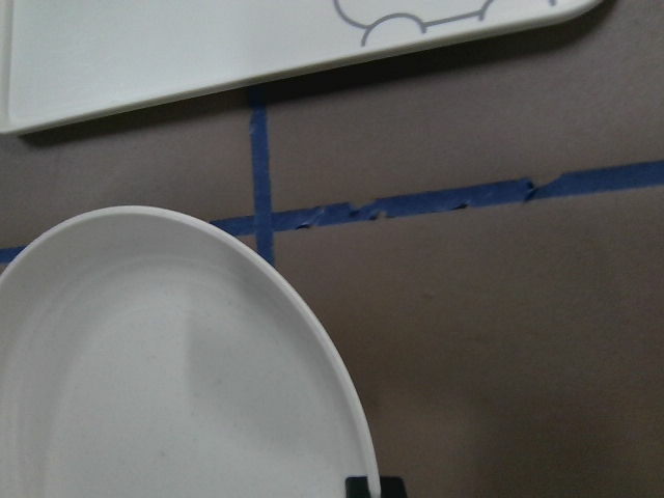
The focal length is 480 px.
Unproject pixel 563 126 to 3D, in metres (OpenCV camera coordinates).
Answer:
(0.094, -0.050, 0.196)

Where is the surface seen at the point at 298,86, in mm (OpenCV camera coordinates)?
(-18, -81, 241)

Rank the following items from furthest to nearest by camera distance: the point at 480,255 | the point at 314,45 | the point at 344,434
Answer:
the point at 314,45 > the point at 480,255 > the point at 344,434

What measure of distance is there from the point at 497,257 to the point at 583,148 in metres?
0.055

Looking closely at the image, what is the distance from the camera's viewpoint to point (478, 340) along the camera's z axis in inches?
7.87

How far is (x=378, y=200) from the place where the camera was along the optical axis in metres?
0.221

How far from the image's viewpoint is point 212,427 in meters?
0.196

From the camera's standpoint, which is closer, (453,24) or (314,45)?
(453,24)

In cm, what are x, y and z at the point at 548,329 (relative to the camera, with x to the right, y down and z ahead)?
(8.6, 3.3, 19.1)

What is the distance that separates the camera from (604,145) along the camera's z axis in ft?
0.623

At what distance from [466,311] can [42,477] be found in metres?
0.209

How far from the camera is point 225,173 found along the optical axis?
0.252m

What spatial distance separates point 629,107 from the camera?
18.8 centimetres

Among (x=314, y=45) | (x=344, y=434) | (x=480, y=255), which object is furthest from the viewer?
(x=314, y=45)

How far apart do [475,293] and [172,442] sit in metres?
0.142

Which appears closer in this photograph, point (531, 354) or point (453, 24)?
point (531, 354)

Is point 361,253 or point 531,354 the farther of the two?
point 361,253

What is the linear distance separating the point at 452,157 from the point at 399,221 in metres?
0.036

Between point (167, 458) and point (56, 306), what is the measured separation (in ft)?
0.276

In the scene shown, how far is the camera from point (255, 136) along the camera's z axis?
24.8cm

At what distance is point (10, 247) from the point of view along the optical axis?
0.304 m

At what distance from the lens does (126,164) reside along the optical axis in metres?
0.277

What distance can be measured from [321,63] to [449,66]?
0.062m
